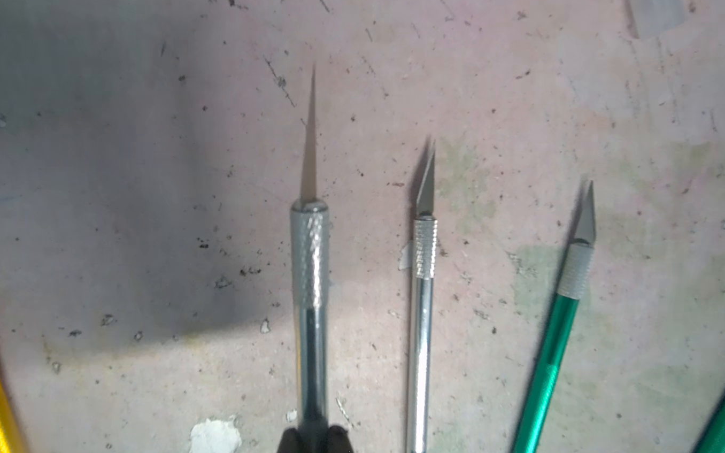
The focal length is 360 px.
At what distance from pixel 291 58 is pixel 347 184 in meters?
0.04

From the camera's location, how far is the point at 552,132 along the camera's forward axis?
5.71 inches

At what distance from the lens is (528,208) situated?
148 mm

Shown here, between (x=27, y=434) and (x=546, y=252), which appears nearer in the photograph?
(x=27, y=434)

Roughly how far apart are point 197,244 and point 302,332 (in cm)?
5.5

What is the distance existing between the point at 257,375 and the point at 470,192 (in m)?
0.10

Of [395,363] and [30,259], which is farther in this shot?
[395,363]

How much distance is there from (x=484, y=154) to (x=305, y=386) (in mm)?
99

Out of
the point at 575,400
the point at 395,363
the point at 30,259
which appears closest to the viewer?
the point at 30,259

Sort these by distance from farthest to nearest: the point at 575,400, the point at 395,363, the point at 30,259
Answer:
the point at 575,400, the point at 395,363, the point at 30,259

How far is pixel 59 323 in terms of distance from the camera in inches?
4.05

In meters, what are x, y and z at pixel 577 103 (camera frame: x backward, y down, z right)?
(-0.146, -0.043, 0.078)

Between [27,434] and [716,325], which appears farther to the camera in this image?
[716,325]

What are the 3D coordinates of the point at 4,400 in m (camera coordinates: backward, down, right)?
(-0.099, 0.052, -0.114)

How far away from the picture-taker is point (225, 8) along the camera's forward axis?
104 mm

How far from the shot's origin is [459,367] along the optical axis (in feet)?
0.50

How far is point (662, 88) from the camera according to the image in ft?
0.51

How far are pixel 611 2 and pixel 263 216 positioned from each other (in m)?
0.14

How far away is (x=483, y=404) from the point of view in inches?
6.23

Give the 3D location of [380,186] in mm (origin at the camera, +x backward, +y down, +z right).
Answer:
(-128, -13, 5)

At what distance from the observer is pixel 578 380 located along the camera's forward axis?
0.560 feet

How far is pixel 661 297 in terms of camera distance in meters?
0.18

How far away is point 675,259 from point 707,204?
0.98 inches
